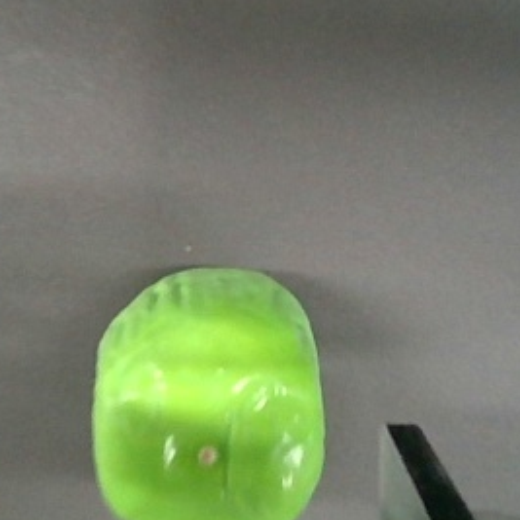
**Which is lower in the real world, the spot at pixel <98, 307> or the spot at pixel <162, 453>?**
spot at pixel <98, 307>

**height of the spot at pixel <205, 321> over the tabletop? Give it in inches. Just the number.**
2.1

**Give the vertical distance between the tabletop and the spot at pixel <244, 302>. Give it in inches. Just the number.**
1.8

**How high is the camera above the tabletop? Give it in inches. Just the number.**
9.2

